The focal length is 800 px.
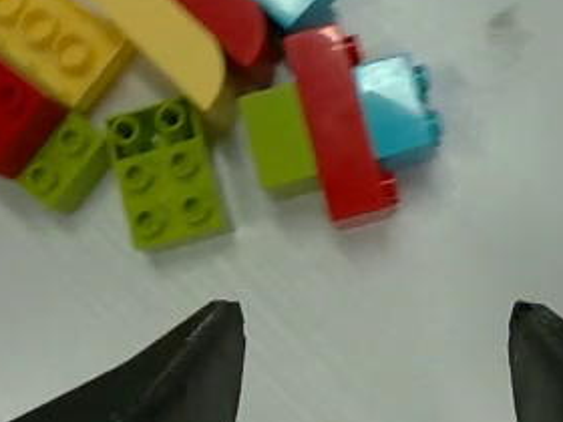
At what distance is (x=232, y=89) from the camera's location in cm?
27.2

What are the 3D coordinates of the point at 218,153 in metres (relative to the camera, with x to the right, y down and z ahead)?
(-0.022, -0.020, 0.289)

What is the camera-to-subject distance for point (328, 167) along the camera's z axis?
0.25 m

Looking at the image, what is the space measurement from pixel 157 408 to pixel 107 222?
0.20m

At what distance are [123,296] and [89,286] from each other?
0.01 meters

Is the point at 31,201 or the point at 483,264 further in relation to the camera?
the point at 31,201

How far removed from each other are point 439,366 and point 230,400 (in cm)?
14.1

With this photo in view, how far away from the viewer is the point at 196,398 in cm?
11.7

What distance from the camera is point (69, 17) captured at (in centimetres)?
29.3

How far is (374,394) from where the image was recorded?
27.0 centimetres

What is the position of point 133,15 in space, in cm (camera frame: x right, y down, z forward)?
(-4.7, -6.4, 26.5)

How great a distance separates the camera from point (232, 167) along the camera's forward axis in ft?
0.94

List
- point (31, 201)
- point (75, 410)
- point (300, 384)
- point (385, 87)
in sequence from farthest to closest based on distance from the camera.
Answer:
point (31, 201), point (300, 384), point (385, 87), point (75, 410)

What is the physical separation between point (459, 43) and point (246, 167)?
0.292 ft

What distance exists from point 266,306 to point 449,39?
116 mm

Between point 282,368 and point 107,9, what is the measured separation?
5.27 inches

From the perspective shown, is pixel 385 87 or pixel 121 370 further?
pixel 385 87

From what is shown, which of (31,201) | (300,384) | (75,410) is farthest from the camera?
(31,201)

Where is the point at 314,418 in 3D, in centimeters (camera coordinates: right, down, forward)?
(1.2, 7.1, 27.2)

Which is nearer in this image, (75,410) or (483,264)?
(75,410)

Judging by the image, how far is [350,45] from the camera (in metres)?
0.26

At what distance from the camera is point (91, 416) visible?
0.305 feet

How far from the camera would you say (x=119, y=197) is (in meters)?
0.29
